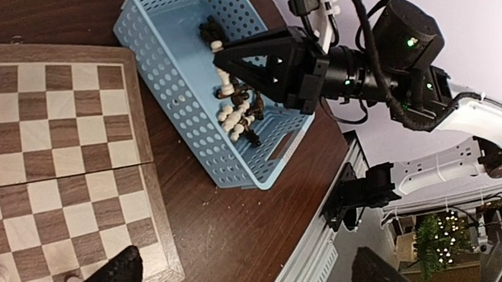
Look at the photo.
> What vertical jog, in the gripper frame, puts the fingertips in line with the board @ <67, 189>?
down: 6.4 centimeters
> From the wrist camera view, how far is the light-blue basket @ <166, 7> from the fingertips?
39.8 centimeters
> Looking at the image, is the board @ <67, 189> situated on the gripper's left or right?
left
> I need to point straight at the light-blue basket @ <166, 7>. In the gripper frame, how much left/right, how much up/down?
left: 12.9 centimeters, then up: 8.4 centimeters
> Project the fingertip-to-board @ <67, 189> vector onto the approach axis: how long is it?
11.1 centimeters
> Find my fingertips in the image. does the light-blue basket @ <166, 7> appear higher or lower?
higher
